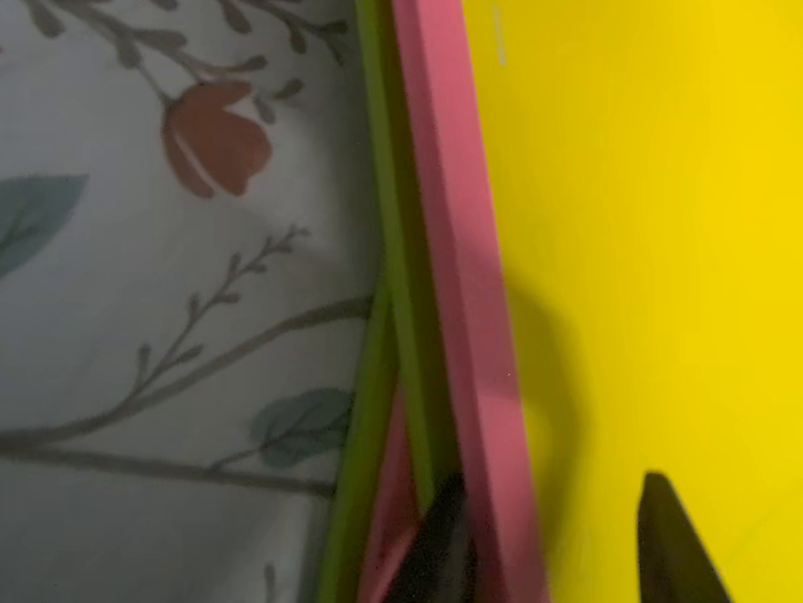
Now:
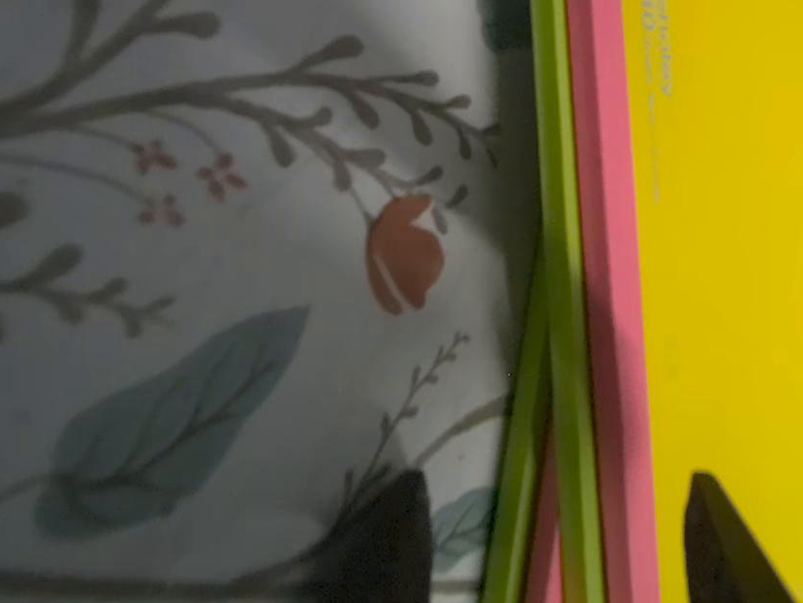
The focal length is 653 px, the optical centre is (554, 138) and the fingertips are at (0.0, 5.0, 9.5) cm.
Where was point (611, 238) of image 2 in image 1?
[435, 83]
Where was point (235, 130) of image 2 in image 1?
out of view
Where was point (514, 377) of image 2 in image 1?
[374, 279]
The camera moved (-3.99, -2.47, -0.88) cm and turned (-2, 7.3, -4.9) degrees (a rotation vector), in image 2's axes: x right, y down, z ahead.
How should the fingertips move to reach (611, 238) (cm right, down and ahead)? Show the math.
Match in image 1: (435, 83)
Lens distortion: small
With the camera's turn undone = (435, 83) rotated by (2, -7.3, 4.9) degrees = (352, 44)
Disparity in x = 352 - 611 = -259 px
Pixels from centre = 352 - 554 = -202 px
Depth = (focal length · move right - pixels from centre · move ahead) / disparity = (653 · (-3.99) - (-202) · (-0.88)) / (-259) = (-2605.47 - 177.76) / (-259) = -2783.23 / (-259) = 10.7 cm
Right of the camera ≈ 1.0 cm
Down from the camera ≈ 1.5 cm
From the fingertips = (right, down, depth) - fingertips = (1.0, 1.5, 10.7) - (0.0, 5.0, 9.5) = (1.0, -3.5, 1.2) cm
Is that point where the fingertips would close? no
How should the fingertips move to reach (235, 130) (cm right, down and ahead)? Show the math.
Match in image 1: out of view, so can't triangulate
Depth by eye ≈ 8.0 cm
Right of the camera = (x - centre x) · depth / focal length = (235 - 554) · 8.0 / 653 = -3.9 cm
Down from the camera = (y - centre y) · depth / focal length = (130 - 138) · 8.0 / 653 = -0.1 cm
From the fingertips = (right, down, depth) - fingertips = (-3.9, -0.1, 8.0) - (0.0, 5.0, 9.5) = (-3.9, -5.1, -1.5) cm
Is that point where the fingertips would close? no
